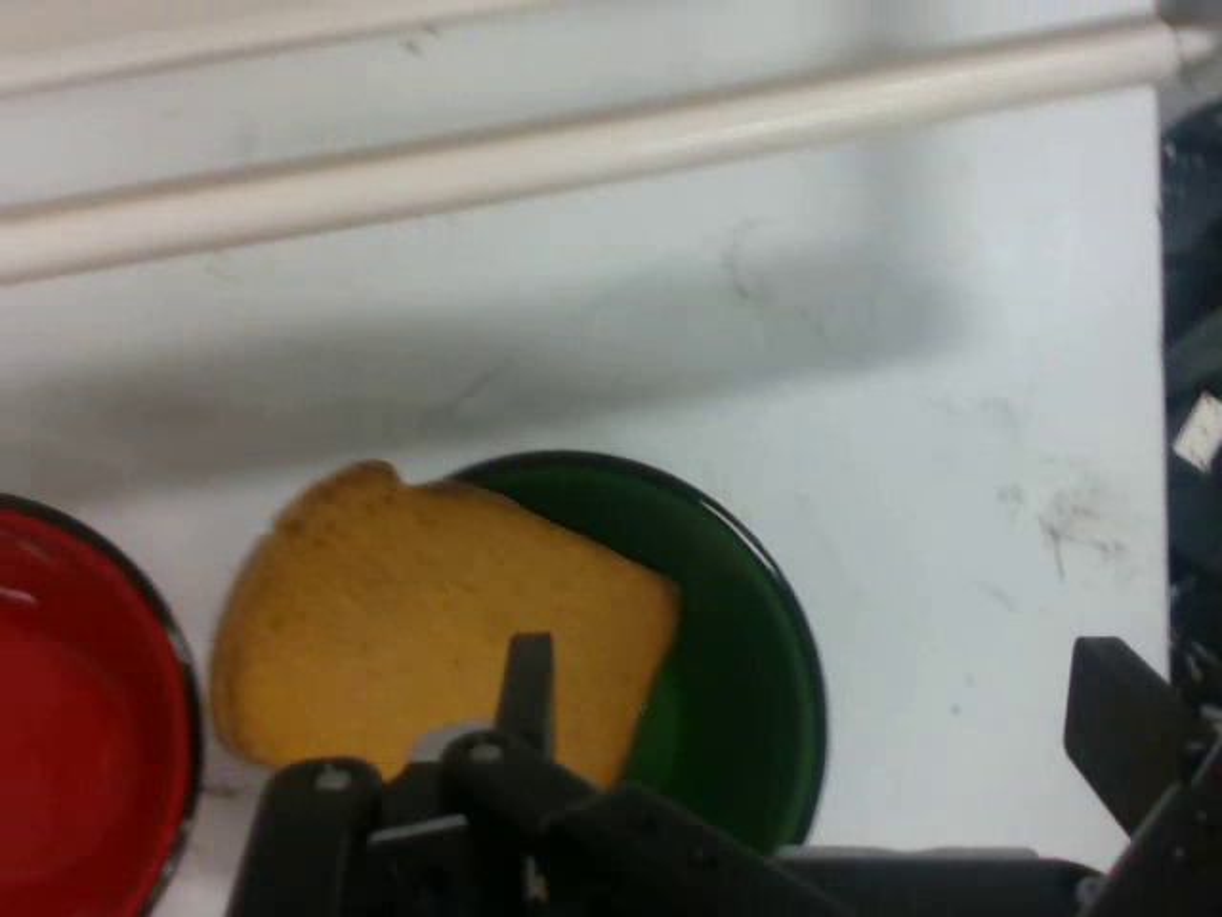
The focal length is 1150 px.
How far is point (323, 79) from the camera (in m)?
0.450
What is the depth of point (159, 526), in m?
0.415
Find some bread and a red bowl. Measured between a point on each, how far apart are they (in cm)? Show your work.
Bread: at (384, 597), depth ≈ 34.1 cm
Red bowl: at (100, 702), depth ≈ 39.1 cm
Offset in the image plane ≈ 11.2 cm
Depth offset = 39.1 − 34.1 = 5.0 cm
Total distance = √(offset in the image plane² + depth offset²) = √(11.2² + 5.0²) = 12.3 cm
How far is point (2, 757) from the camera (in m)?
0.389
